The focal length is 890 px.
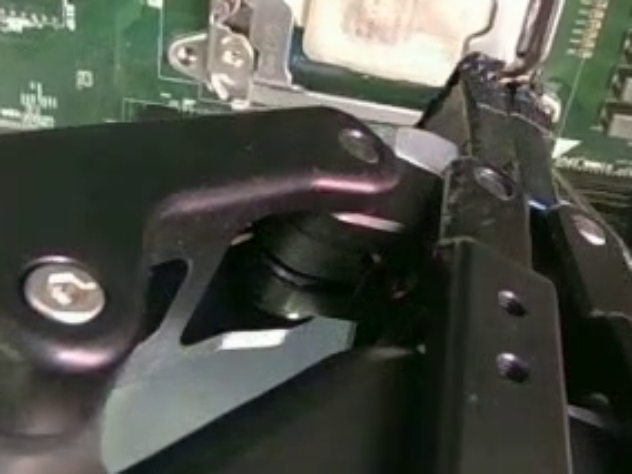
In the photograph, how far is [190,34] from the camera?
0.223 metres

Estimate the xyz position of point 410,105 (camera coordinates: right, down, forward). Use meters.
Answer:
(0.025, -0.034, 0.227)

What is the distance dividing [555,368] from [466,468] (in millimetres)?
21

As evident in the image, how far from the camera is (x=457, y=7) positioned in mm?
206

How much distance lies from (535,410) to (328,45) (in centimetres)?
15.1

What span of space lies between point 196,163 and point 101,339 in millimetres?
28

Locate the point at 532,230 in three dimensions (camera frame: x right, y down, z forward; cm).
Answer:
(3.1, -0.1, 12.3)

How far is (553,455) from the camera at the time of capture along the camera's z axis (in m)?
0.073

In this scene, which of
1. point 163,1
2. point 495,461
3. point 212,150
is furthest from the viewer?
point 163,1

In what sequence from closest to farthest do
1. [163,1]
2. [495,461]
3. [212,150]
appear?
1. [495,461]
2. [212,150]
3. [163,1]

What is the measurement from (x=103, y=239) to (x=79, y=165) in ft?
0.034

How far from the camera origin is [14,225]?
0.077 metres

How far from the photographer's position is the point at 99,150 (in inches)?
3.52

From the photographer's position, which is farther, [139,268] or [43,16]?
[43,16]

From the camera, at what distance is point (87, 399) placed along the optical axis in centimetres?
7.3

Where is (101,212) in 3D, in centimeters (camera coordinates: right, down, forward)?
(-1.9, -0.2, 8.2)

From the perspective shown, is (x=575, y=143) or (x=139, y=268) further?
(x=575, y=143)

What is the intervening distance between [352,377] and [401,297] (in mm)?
26

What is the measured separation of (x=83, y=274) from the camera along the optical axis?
2.98 inches

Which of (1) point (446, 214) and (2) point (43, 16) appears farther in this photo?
(2) point (43, 16)

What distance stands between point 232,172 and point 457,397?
0.116ft

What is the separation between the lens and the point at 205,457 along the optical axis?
70mm

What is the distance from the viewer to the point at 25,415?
0.071 meters
